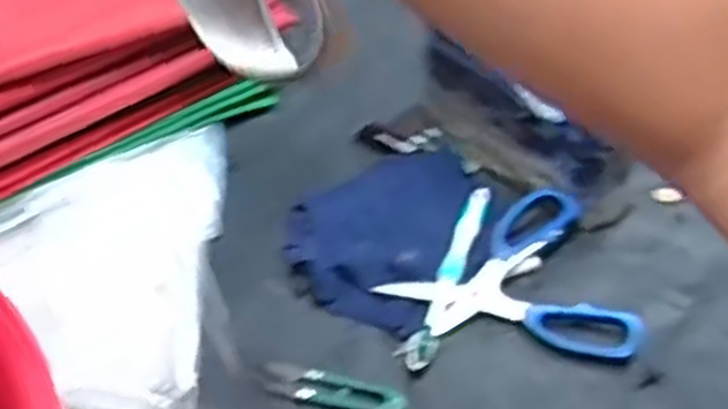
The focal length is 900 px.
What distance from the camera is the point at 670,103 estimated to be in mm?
251

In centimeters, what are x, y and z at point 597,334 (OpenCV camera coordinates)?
(15.7, 8.8, 60.9)

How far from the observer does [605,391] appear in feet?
1.923

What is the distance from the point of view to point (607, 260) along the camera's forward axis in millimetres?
663

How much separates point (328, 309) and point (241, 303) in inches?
2.42

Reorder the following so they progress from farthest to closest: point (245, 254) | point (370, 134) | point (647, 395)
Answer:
1. point (370, 134)
2. point (245, 254)
3. point (647, 395)

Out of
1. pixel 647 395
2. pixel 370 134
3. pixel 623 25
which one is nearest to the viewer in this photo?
pixel 623 25

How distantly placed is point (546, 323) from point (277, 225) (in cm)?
21.8

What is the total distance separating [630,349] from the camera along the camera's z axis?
59.6 cm

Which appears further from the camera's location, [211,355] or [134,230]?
[134,230]

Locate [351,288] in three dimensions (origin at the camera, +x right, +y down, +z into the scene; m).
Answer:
(-0.009, 0.060, 0.643)

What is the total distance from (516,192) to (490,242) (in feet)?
0.242

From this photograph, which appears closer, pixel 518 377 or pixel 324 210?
pixel 518 377

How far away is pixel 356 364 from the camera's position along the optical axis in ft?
1.988

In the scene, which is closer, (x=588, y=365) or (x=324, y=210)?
(x=588, y=365)

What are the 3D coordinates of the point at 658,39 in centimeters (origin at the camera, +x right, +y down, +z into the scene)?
(8.1, -4.6, 24.7)

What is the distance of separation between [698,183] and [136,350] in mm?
436

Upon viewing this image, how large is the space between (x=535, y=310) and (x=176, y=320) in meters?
0.246

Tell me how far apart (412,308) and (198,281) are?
0.504ft

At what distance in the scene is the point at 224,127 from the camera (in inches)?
30.91

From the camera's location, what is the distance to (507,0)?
0.854ft

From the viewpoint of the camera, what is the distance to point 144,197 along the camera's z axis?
27.54 inches

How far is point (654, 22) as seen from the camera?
9.74 inches
